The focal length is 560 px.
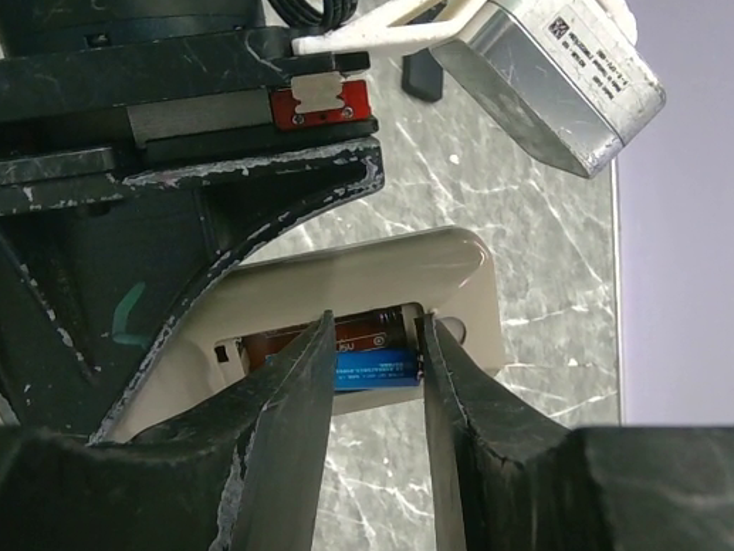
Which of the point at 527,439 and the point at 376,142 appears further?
the point at 376,142

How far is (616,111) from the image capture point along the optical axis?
0.352ft

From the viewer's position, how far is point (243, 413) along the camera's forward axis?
8.7cm

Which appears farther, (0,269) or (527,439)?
(0,269)

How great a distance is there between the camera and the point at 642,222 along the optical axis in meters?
0.660

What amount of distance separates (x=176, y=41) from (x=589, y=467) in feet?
0.316

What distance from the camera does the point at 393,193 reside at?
44.1 centimetres

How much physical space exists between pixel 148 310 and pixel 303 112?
5.8 centimetres

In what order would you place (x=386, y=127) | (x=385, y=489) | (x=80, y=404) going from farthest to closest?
(x=386, y=127) > (x=385, y=489) > (x=80, y=404)

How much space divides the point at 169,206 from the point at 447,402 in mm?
73

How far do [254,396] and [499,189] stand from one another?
464mm

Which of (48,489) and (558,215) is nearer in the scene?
(48,489)

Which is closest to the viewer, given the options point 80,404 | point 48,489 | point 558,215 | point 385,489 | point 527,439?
point 48,489

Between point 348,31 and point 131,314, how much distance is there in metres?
0.080

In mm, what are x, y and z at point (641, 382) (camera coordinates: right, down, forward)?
(323, 126, 642)

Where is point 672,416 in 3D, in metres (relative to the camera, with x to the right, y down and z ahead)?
(0.343, 0.159, 0.609)

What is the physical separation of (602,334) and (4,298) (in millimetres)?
601

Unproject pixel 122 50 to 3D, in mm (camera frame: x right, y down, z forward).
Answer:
(-43, -39, 98)

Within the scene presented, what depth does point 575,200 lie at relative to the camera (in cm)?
60.6

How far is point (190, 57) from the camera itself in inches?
3.90

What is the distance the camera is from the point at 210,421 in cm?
8.4

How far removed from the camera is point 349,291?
15.0 cm

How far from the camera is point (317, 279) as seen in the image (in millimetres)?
150
